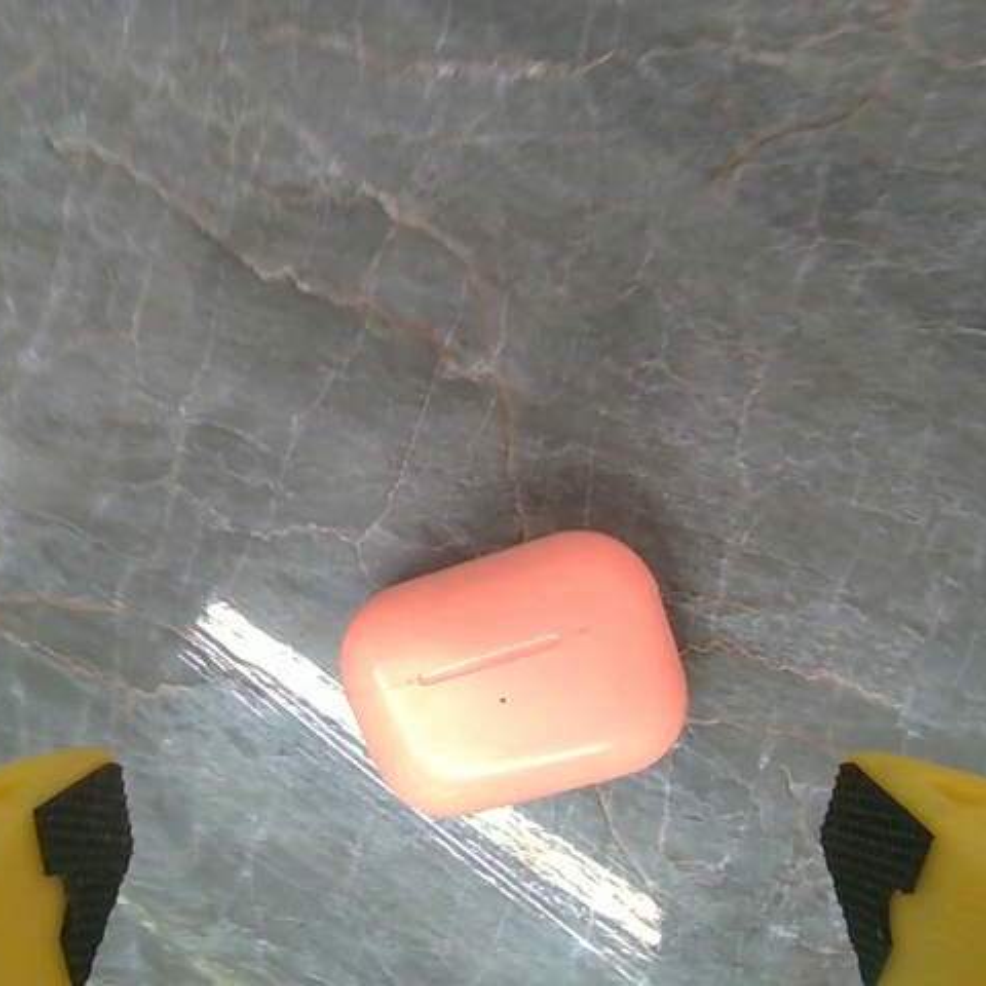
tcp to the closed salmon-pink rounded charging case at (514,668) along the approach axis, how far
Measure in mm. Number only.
41

